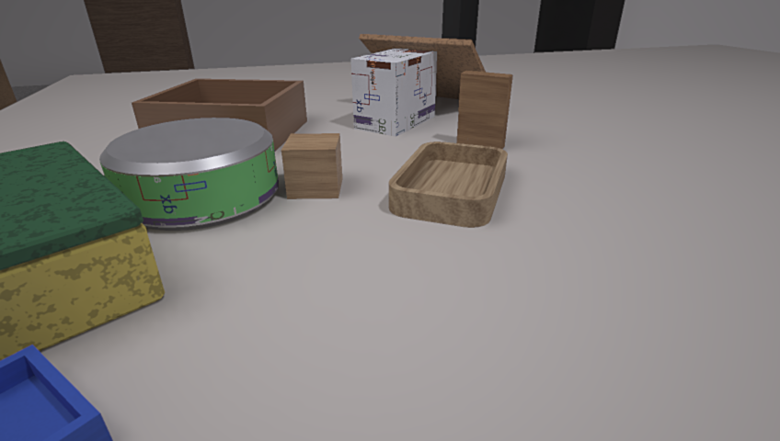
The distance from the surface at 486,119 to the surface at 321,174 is 5.2 in.
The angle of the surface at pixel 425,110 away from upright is 0 degrees.
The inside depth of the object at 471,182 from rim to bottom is 0.4 in.
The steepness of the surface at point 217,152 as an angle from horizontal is 2 degrees.
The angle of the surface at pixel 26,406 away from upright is 90 degrees.
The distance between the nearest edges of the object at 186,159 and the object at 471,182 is 2.5 in.
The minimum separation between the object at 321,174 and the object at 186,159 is 0.2 in.
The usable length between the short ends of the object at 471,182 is 2.9 in.
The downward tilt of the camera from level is 28 degrees.
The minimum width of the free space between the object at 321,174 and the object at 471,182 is 1.2 in.
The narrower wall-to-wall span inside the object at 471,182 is 1.8 in.
